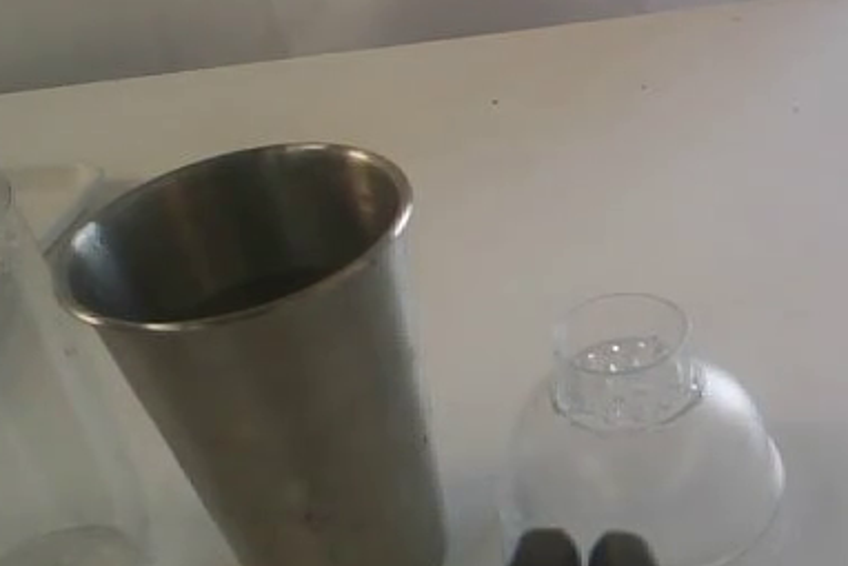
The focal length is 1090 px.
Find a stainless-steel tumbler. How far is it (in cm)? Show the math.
Location: (238, 283)
Endpoints: (185, 168), (443, 548)
Span in the image = √((443 − 185)² + (548 − 168)²) = 459 px
Actual span ≈ 13.8 cm
Depth = focal length × actual span ÷ span in the image = 1090 × 13.8 ÷ 459 = 32.8 cm
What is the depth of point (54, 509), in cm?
32.3
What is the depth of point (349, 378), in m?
0.276
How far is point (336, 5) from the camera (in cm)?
74.8
